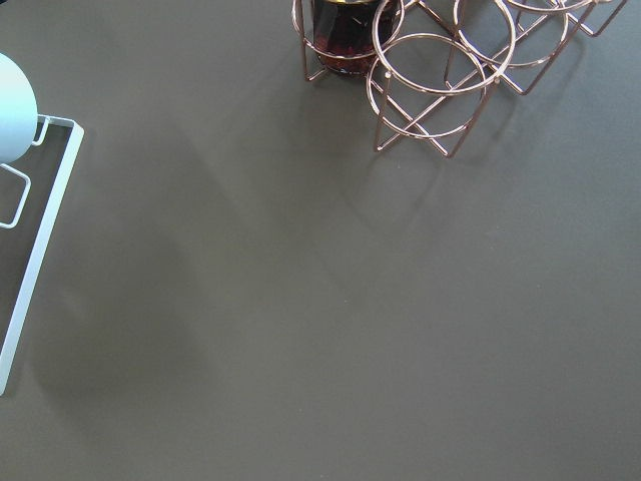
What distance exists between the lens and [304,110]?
1.336 feet

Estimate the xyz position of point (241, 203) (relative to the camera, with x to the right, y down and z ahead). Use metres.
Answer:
(-0.066, -0.033, 0.388)

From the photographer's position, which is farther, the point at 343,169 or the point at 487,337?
the point at 343,169

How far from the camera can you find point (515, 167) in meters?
0.388

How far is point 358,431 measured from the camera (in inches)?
13.47

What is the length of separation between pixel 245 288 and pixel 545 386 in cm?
23.8

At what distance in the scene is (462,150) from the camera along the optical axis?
39.4 cm

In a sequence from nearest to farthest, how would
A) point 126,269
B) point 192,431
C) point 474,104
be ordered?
point 192,431 < point 126,269 < point 474,104

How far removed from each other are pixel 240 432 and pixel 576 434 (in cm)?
24.4

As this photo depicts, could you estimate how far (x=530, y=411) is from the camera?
34.1cm

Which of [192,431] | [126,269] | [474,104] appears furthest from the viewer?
[474,104]

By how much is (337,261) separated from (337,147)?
0.099 m

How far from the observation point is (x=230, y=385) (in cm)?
35.3

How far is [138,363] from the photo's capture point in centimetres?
36.0

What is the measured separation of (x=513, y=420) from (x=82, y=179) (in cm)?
39.5

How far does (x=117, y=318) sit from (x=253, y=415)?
0.132 metres

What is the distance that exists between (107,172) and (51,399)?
7.34 inches

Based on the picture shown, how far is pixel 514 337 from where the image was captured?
13.96 inches

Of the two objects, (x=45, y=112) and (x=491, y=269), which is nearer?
(x=491, y=269)

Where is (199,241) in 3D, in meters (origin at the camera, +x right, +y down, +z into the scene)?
(-0.099, -0.002, 0.382)

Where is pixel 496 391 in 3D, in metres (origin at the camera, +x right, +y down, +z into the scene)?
(0.130, 0.110, 0.346)

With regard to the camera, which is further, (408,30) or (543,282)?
(408,30)

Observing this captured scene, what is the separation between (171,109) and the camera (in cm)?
41.2
